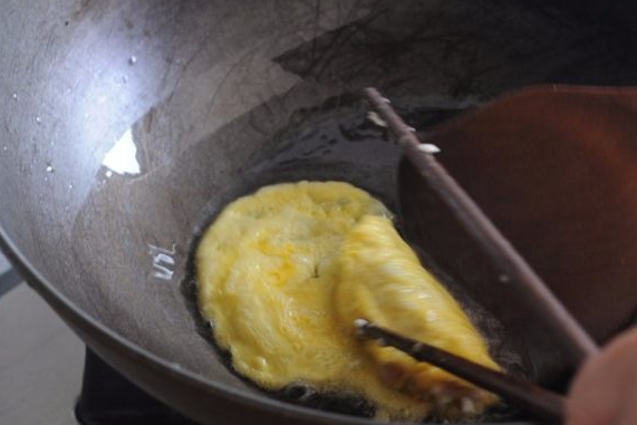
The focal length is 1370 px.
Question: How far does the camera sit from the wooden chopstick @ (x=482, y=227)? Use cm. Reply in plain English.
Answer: Relative to the camera, the wooden chopstick @ (x=482, y=227) sits at a depth of 36.8 cm.

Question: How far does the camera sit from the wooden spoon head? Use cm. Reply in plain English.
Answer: In this image, the depth of the wooden spoon head is roughly 46.5 cm.

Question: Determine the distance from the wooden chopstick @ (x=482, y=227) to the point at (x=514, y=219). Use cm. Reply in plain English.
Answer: The wooden chopstick @ (x=482, y=227) and the point at (x=514, y=219) are 10.4 cm apart.

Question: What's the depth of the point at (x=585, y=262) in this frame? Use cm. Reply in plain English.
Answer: The distance between the lens and the point at (x=585, y=262) is 46.0 cm.

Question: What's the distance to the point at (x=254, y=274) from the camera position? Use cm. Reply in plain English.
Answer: The point at (x=254, y=274) is at a depth of 48.6 cm.

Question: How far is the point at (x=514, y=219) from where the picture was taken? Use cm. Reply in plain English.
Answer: Measured from the camera, the point at (x=514, y=219) is 47.1 cm away.

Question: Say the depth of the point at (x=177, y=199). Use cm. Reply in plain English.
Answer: As far as I can tell, the point at (x=177, y=199) is 51.9 cm from the camera.

